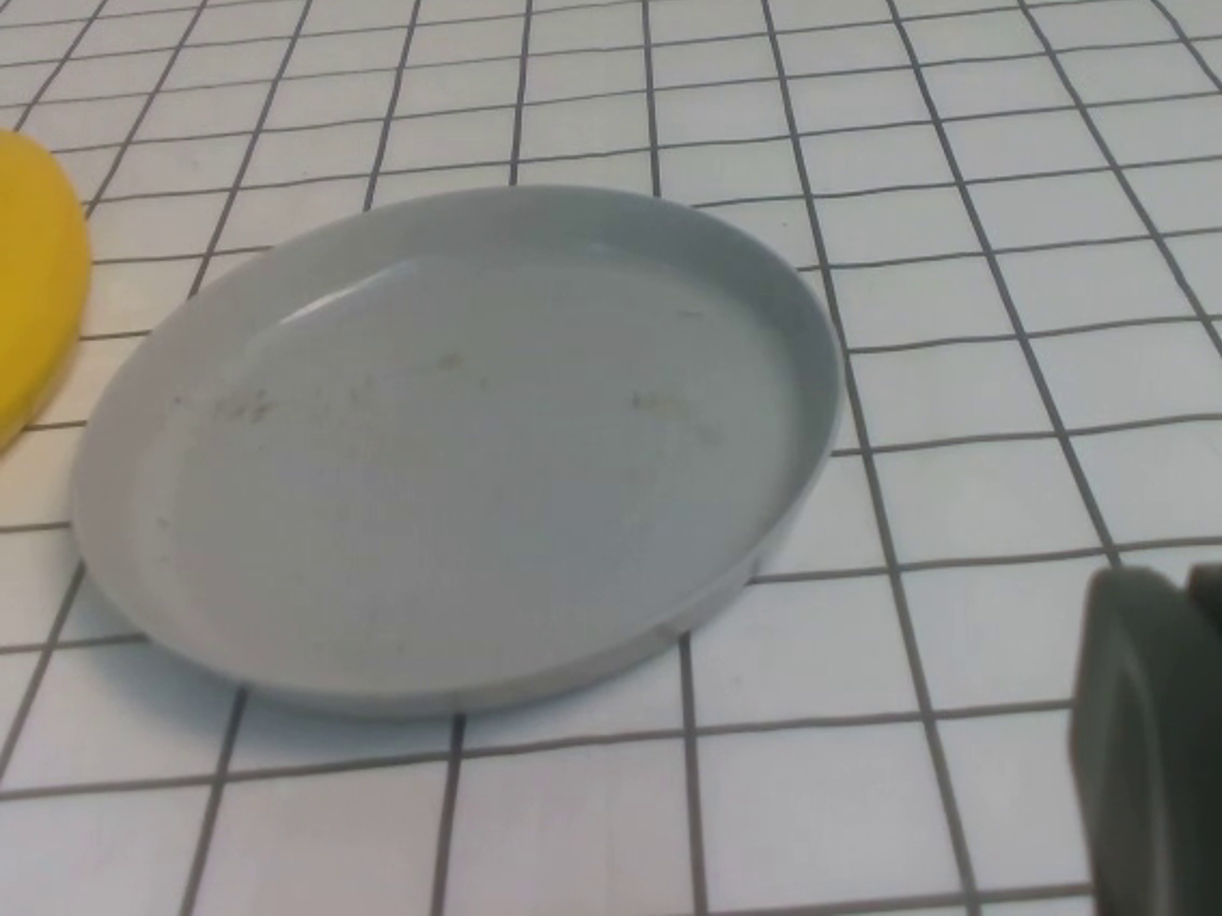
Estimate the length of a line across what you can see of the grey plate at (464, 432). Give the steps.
Real size ≈ 18.4 cm
Edges: (73, 521), (842, 385)
Apparent size = √((842 - 73)² + (521 - 385)²) = 781 px
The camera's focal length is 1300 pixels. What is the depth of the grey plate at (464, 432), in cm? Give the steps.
Distance from the camera = focal length × real size / apparent size = 1300 × 18.4 / 781 = 30.6 cm
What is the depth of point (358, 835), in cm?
25.6
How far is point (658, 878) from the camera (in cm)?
24.3
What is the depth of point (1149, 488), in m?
0.304
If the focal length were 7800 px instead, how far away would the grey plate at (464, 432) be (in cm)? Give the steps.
Distance from the camera = focal length × real size / apparent size = 7800 × 18.4 / 781 = 183.8 cm
